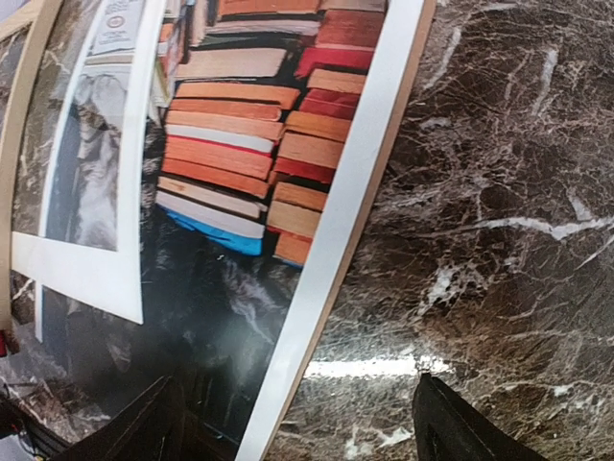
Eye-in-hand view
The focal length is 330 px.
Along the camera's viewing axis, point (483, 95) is 13.2 cm out.
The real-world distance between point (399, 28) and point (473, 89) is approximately 5.0 cm.
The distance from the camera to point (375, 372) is 15.7 cm.
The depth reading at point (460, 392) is 14.1 cm.
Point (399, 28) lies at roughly 14.3 cm from the camera.
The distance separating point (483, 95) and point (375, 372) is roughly 14.9 cm.
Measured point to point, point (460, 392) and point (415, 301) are 5.7 cm apart.
